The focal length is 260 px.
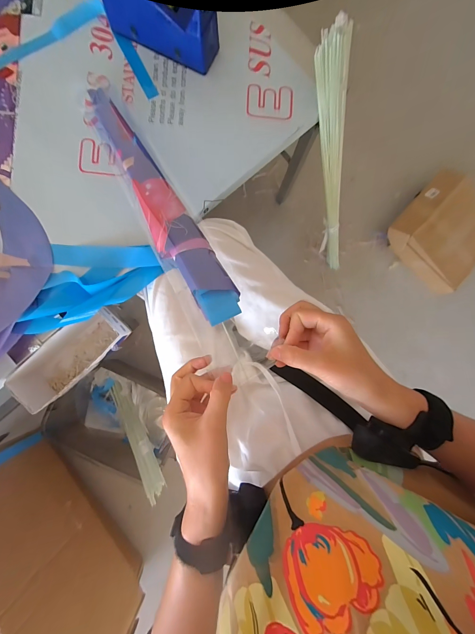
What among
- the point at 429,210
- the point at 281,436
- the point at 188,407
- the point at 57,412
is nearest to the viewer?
the point at 188,407

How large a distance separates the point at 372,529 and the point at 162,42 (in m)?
0.779

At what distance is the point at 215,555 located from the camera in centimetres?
25.4

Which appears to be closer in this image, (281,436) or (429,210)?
(281,436)

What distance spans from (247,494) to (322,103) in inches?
26.96

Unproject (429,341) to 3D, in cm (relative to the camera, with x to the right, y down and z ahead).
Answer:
(72.6, 9.1, 98.9)

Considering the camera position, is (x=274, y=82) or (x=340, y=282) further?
(x=340, y=282)

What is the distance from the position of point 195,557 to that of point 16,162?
2.308 feet

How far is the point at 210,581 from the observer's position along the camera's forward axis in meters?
0.246

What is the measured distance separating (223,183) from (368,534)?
558 mm

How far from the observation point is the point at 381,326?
3.390ft

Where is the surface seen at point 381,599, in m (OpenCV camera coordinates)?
(0.093, 0.182, 0.169)

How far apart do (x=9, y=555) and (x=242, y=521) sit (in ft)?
2.285

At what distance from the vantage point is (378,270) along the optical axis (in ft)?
3.339

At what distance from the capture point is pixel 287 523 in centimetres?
24.2

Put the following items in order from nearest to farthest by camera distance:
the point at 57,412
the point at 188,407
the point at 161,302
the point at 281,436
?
the point at 188,407, the point at 281,436, the point at 161,302, the point at 57,412

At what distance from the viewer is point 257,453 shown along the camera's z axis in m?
0.320

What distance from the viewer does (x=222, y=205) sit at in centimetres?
101.6

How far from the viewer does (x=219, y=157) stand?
530 millimetres

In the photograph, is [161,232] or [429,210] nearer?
[161,232]

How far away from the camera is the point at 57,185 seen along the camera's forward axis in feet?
1.647

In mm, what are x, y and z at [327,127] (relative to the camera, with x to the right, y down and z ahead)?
(194, -408, 563)

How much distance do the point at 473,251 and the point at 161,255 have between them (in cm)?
123.9
